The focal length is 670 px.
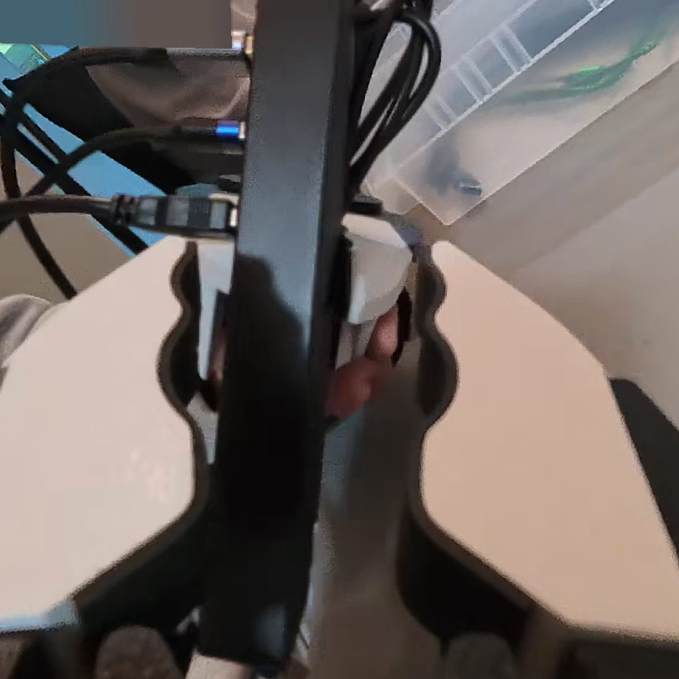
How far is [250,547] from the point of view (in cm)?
15.7

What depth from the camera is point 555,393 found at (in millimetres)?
93

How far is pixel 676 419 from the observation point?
0.696 feet

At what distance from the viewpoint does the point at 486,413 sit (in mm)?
90

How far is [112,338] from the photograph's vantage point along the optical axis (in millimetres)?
98

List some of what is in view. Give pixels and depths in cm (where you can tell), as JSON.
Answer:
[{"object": "blue-tipped plug", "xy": [224, 129]}, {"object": "black plug", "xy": [177, 212], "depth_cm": 17.1}]

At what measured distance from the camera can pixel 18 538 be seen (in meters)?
0.071

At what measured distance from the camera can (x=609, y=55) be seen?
344 millimetres

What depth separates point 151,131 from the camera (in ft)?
0.684
